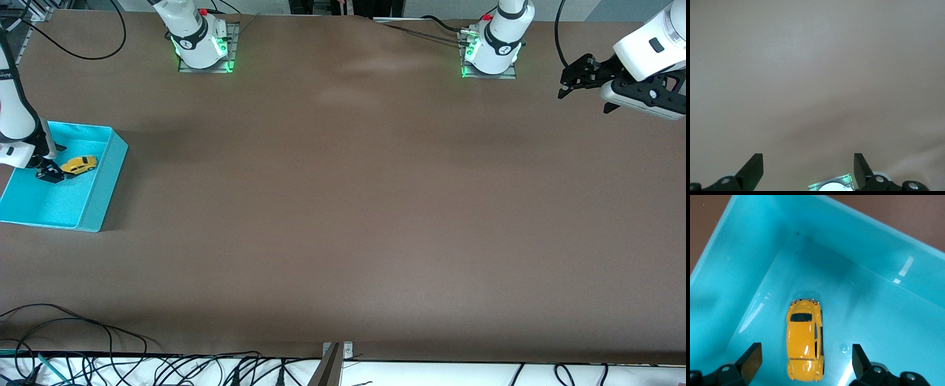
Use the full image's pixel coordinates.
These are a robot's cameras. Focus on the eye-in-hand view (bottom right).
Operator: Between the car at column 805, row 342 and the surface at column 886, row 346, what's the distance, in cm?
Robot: About 10.7 centimeters apart.
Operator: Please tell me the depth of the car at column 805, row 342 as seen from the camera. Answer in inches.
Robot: Around 7.3 inches.
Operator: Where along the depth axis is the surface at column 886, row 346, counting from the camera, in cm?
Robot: I'd estimate 20.1 centimeters.
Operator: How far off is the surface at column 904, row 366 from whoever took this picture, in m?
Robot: I'd say 0.198 meters.
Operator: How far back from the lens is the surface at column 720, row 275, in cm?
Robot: Around 15.1 centimeters.
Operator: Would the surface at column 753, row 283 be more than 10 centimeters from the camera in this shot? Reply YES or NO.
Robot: YES.
